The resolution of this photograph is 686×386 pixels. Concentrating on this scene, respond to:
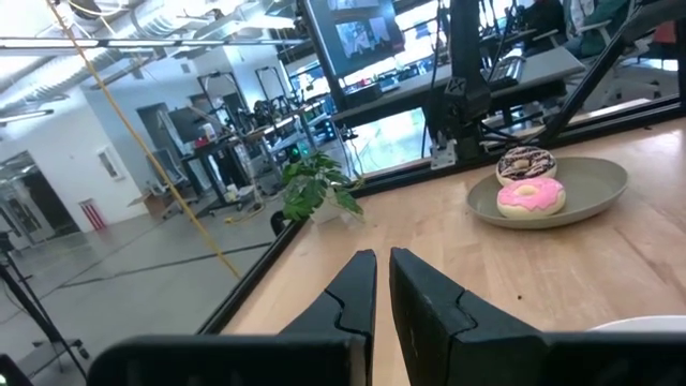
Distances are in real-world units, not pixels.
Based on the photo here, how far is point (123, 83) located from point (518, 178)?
5.47 metres

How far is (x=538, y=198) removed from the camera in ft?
1.40

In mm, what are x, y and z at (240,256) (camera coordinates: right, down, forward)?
(-898, 518, 2964)

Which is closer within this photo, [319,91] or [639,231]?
[639,231]

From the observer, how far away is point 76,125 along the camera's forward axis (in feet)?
15.88

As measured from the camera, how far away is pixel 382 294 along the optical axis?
410 mm

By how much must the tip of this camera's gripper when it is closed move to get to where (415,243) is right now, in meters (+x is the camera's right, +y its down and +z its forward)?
(0.089, 0.049, 0.383)

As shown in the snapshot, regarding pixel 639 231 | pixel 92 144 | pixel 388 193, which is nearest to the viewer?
pixel 639 231

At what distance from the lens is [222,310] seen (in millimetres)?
483

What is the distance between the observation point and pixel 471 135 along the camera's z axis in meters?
0.69

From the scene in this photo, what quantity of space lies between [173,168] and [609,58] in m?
5.24

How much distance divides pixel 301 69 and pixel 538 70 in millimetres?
4068

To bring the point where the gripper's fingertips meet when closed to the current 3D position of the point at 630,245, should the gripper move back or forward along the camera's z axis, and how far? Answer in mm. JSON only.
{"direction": "forward", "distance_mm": 227}

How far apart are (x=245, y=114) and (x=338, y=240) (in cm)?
440.5

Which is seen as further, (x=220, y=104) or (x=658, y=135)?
(x=220, y=104)

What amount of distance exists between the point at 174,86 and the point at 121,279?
2.78 metres

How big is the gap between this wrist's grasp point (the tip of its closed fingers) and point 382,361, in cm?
24.4

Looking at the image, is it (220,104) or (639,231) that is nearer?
(639,231)

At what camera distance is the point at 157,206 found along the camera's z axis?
205.31 inches

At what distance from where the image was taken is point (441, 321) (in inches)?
2.46

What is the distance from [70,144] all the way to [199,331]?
19.209ft

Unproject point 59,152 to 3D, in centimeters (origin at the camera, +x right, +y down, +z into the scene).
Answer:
(-407.3, -61.8, 488.1)

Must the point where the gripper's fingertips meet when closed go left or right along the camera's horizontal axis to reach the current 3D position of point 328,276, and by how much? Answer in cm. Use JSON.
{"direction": "left", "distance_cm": 3.5}

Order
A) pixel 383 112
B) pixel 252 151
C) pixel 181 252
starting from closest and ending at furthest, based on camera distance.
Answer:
pixel 383 112, pixel 181 252, pixel 252 151

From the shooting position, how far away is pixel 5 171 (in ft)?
15.41

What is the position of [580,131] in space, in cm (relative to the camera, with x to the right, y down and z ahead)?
(42.2, -11.7, 61.8)

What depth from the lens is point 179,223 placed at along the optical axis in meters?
4.57
